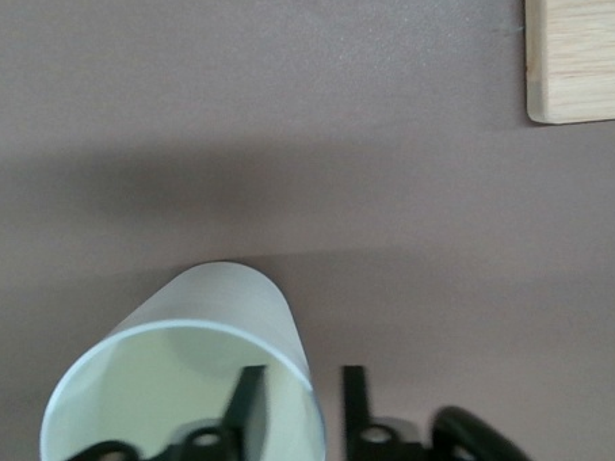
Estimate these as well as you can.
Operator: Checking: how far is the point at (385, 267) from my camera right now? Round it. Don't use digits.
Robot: Nine inches.
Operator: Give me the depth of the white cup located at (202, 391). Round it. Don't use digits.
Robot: Nine inches.
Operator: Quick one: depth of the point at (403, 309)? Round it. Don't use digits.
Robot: Nine inches.
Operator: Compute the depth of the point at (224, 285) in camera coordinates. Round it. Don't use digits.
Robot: Seven inches.
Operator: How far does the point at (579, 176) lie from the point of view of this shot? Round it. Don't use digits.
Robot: Eight inches.
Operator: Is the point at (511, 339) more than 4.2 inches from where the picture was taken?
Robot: Yes.
